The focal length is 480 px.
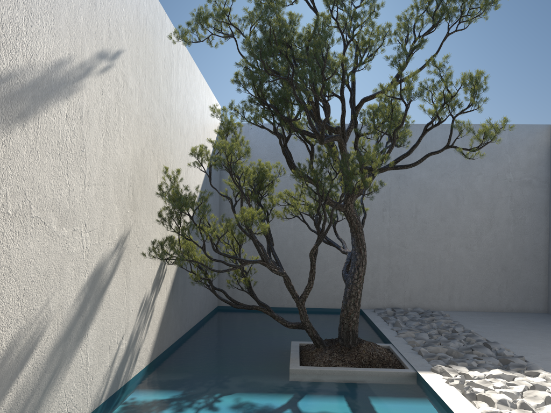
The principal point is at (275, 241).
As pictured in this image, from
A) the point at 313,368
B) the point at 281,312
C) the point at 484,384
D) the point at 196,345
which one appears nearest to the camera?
the point at 484,384

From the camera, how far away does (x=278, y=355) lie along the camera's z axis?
4.41m

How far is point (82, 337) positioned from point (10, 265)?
2.64 ft

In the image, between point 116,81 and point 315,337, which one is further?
point 315,337

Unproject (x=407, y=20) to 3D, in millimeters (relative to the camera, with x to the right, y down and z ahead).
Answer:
(1017, -1697, 3664)

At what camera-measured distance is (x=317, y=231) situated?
3.82 m

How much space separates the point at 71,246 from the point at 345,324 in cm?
242

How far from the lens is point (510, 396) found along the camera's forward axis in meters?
3.16

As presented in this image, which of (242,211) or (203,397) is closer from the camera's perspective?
(203,397)

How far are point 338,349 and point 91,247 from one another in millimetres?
2289

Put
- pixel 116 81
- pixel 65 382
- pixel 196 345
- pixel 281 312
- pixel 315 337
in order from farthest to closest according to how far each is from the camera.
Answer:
pixel 281 312, pixel 196 345, pixel 315 337, pixel 116 81, pixel 65 382

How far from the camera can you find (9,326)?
6.48 ft

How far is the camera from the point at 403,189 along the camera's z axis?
23.1 ft

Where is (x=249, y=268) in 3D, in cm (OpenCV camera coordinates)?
(-24, 26, 455)

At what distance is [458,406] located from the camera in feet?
9.73

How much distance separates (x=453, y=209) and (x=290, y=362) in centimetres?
419

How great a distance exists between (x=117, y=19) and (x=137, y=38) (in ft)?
1.29

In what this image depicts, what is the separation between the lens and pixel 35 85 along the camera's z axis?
2140 millimetres

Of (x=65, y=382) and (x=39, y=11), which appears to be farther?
(x=65, y=382)

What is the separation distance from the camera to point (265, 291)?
7143mm

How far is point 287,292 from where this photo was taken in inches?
281

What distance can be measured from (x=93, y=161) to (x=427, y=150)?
5461 millimetres

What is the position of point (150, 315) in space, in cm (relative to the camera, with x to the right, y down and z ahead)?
(-102, 61, 387)
